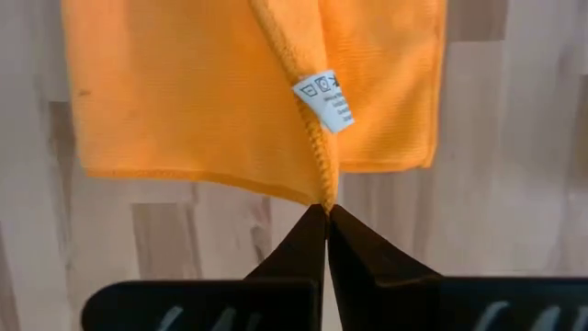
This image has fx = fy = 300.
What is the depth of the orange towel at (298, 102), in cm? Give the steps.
Real size ≈ 20.1 cm
Opposite edges: (73, 102), (436, 102)
Size in pixels = 436 − 73 = 363 px
Depth = focal length × real size / size in pixels = 300 × 20.1 / 363 = 16.6 cm
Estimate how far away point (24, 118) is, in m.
0.177
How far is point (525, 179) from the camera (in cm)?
17.6
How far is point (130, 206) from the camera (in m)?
0.185
